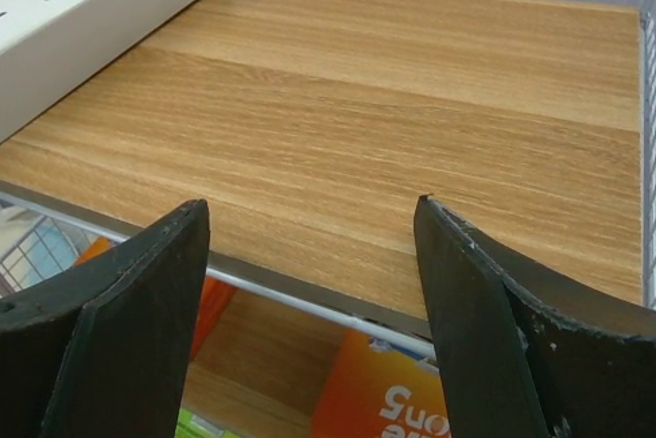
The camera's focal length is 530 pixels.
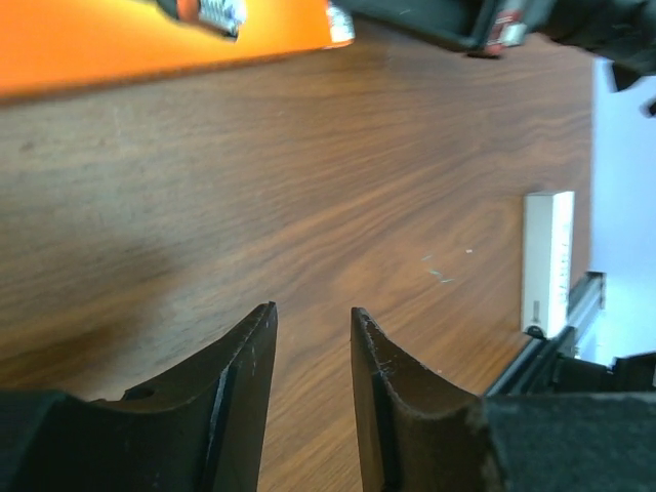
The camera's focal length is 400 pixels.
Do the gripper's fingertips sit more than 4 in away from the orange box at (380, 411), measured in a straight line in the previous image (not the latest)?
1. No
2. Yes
2. Yes
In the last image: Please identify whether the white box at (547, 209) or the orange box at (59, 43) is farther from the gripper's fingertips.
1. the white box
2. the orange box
1. the white box
